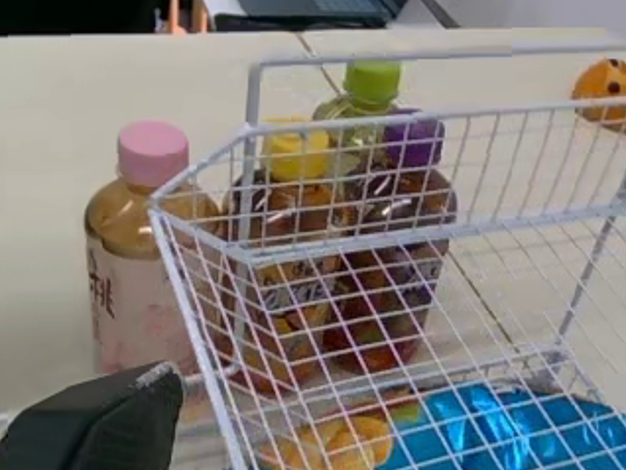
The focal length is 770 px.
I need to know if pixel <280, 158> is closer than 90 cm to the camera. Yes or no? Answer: Yes
